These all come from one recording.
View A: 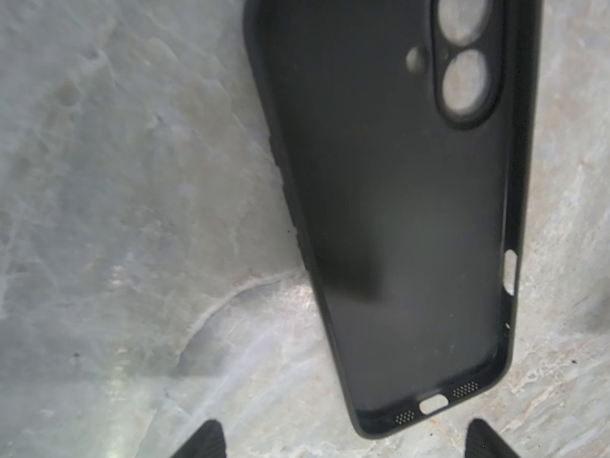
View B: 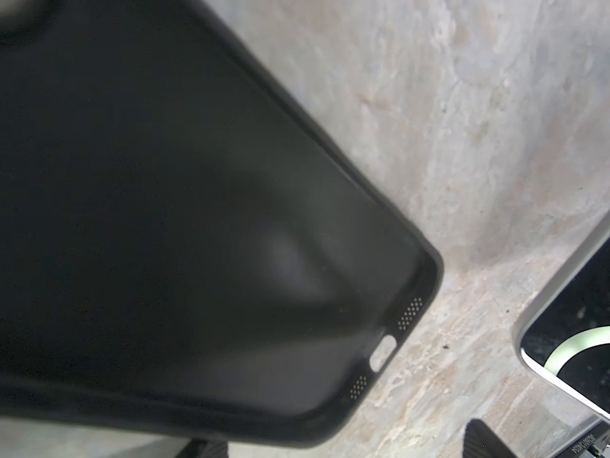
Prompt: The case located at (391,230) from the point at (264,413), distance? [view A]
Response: 8.0cm

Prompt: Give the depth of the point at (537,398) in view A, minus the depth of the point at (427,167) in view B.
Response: 6.1cm

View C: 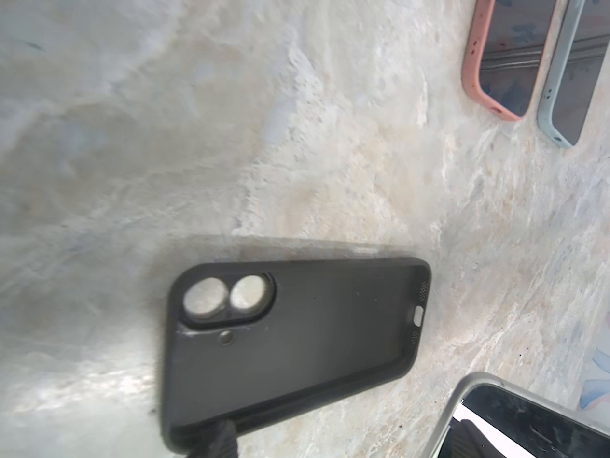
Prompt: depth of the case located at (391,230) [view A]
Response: 10.6cm

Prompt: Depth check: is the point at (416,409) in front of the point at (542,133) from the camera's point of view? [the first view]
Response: no

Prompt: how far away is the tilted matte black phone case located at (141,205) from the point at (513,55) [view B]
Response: 10.8cm

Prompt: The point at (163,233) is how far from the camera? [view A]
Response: 9.4cm

